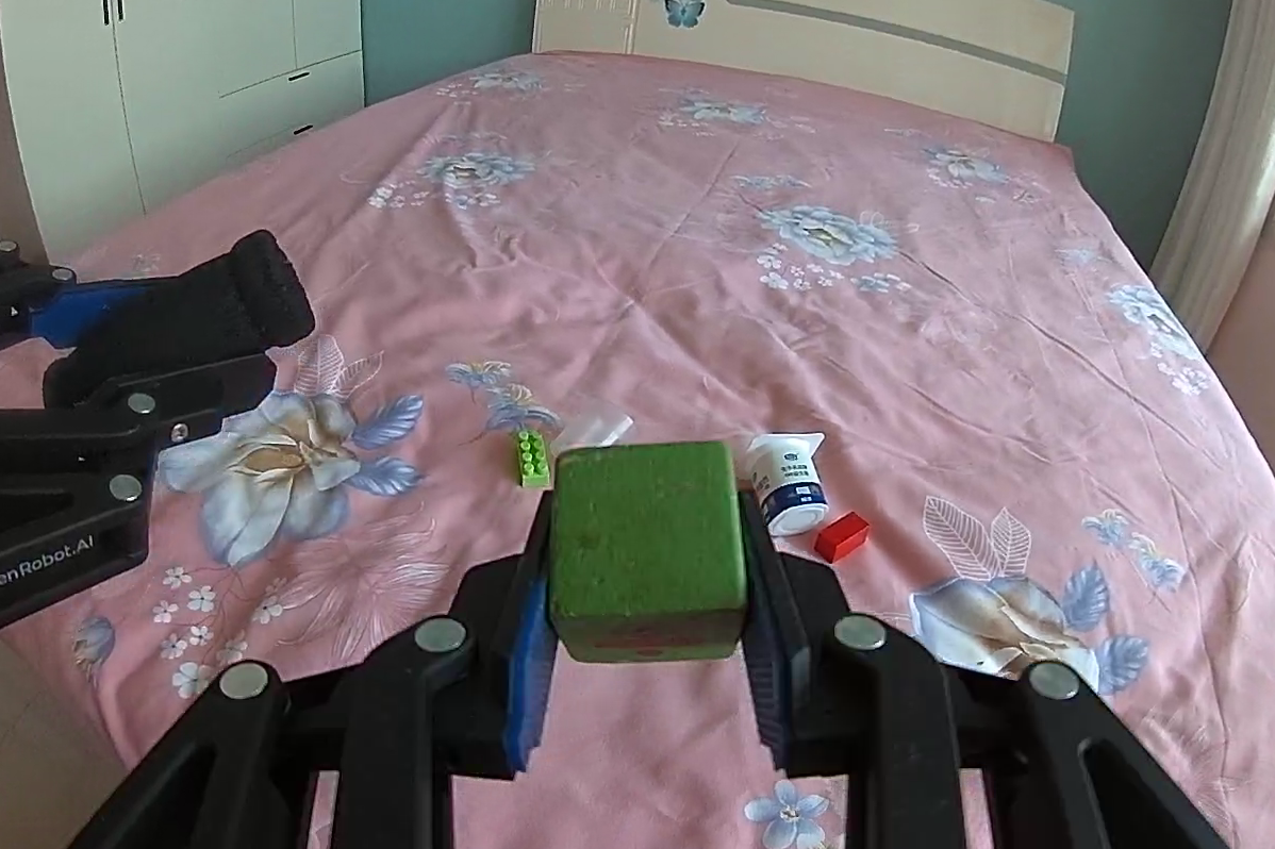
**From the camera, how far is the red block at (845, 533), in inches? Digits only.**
18.3

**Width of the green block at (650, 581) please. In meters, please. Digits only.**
0.029

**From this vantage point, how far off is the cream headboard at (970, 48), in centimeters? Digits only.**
169.2

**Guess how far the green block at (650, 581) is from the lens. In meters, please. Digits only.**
0.093

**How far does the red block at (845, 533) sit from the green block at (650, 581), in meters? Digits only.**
0.414

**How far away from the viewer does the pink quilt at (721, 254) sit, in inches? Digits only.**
33.9

